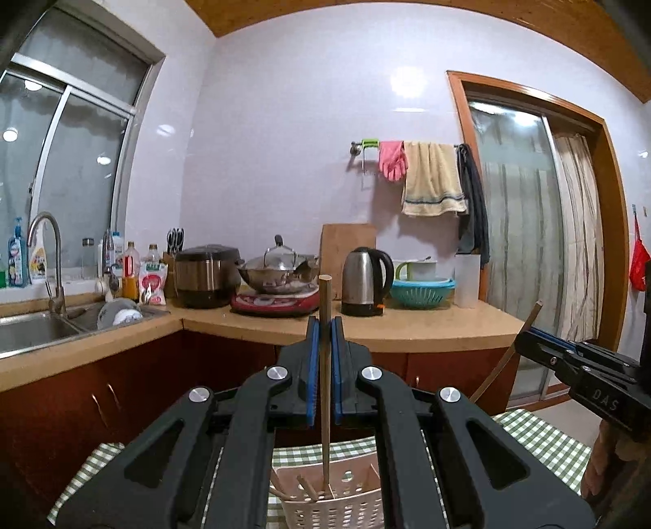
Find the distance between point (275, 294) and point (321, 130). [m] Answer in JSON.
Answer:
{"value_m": 0.884}
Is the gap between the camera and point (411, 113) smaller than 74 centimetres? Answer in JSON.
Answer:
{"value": false}
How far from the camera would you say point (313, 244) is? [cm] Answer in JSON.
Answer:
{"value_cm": 121.6}
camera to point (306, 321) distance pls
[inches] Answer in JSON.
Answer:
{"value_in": 30.1}
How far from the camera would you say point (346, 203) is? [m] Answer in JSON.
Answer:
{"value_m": 1.180}
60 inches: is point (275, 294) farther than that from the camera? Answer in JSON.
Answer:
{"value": false}
